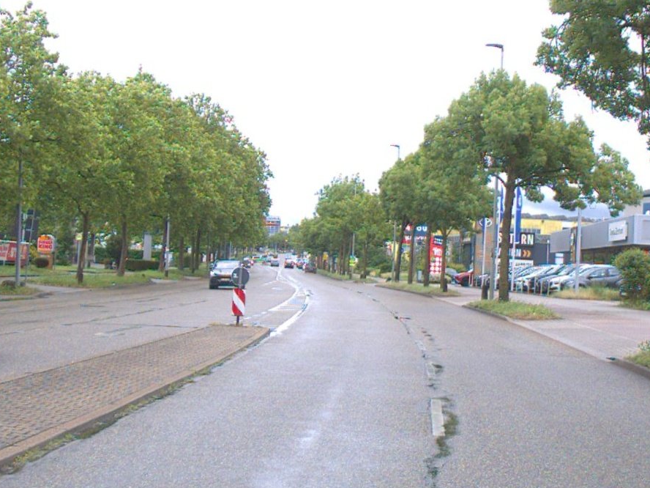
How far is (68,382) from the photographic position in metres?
13.6

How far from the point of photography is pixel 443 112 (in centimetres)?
4237

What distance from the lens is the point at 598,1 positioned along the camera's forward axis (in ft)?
62.6

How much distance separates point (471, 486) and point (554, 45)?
1363 cm

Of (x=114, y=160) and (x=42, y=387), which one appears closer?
(x=42, y=387)

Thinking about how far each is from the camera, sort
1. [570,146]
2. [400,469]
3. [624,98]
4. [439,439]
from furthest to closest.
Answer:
[570,146] → [624,98] → [439,439] → [400,469]

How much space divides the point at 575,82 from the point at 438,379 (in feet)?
23.6

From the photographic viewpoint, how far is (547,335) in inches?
1113

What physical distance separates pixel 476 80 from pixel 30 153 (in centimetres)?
1878

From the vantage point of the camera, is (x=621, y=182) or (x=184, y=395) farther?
(x=621, y=182)

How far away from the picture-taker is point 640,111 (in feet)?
70.1

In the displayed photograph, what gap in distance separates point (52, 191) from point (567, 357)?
42.8 meters

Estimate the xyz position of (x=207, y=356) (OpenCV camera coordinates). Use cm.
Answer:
(-184, 168, 1851)

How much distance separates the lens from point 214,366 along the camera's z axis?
1706 cm

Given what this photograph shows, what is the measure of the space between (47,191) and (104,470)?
5283cm

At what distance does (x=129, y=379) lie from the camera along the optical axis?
1432 centimetres

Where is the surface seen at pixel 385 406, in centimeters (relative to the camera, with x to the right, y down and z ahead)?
(67, 170, 1303)

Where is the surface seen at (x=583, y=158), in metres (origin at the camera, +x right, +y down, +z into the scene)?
(8.89, -2.80, 40.83)

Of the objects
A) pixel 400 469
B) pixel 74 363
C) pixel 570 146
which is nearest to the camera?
pixel 400 469

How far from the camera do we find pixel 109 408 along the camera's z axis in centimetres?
1166

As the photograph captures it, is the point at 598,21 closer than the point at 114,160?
Yes

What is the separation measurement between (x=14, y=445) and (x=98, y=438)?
3.33 ft

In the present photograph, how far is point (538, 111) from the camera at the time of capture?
40.4m
